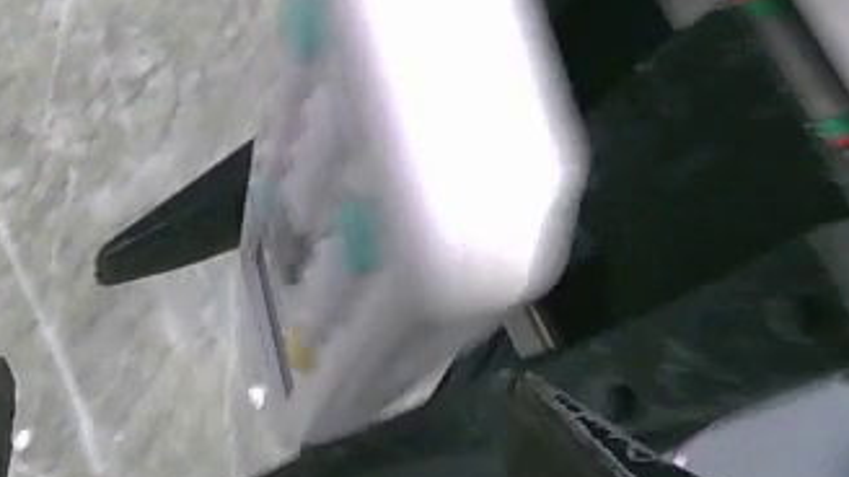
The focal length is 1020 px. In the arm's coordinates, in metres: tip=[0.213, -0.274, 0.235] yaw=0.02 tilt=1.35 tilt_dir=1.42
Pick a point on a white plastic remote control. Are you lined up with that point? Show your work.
White plastic remote control: at (418, 174)
Where the gripper would land, going straight down: (256, 391)
Error right in the picture ≈ -0.019 m, ignoring height (the point only appears right of the landing spot because of the viewpoint)
Error up in the picture ≈ 0.006 m
Picture right, in the arm's axes = (cos(yaw), sin(yaw)) = (cos(0.02), sin(0.02)) = (1.000, 0.020)
Picture up, in the arm's axes = (-sin(yaw), cos(yaw)) = (-0.020, 1.000)
Move = error right * picture right + error up * picture up = -0.019 * (1.000, 0.020) + 0.006 * (-0.020, 1.000) = (-0.019, 0.006) m
New position = tip + move = (0.213, -0.274) + (-0.019, 0.006) = (0.194, -0.268) m
Distance to move = sqrt((-0.019)^2 + 0.006^2) = 0.01992 m
Lined up (within 0.02 m)? 0.01992 < 0.02, so yes
